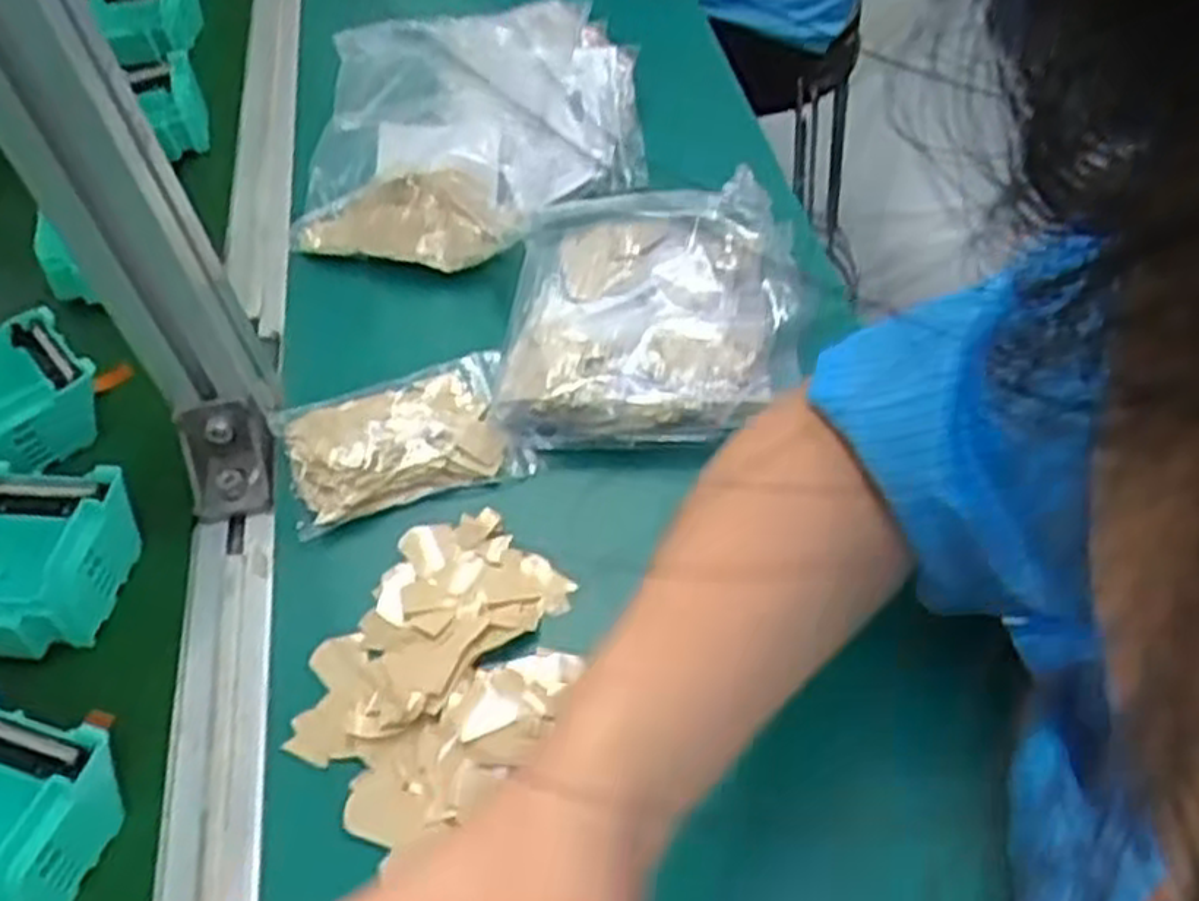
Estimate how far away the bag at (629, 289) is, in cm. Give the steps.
Edges: (511, 307), (800, 307)
Physical span ≈ 14.7 cm
Span in pixels = 800 - 511 = 289 px
Focal length ≈ 1030 px
Depth = focal length · physical span / span in pixels = 1030 · 14.7 / 289 = 52.4 cm
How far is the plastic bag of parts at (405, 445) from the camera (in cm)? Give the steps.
Edges: (298, 528), (536, 459)
Physical span ≈ 11.9 cm
Span in pixels = √((536 - 298)² + (528 - 459)²) = 248 px
Depth = focal length · physical span / span in pixels = 1030 · 11.9 / 248 = 49.4 cm
